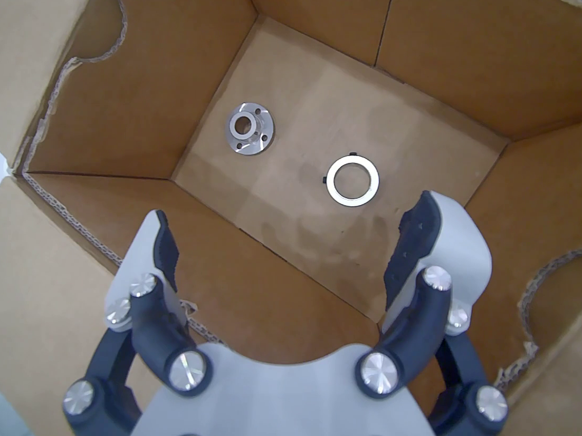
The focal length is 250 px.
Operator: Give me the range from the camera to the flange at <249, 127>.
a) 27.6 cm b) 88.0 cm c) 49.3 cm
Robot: a)
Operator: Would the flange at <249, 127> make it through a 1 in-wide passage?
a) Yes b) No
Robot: b)
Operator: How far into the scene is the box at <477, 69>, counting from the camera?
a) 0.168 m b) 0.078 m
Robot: a)
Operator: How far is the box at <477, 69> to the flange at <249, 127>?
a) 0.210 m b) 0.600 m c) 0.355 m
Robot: a)
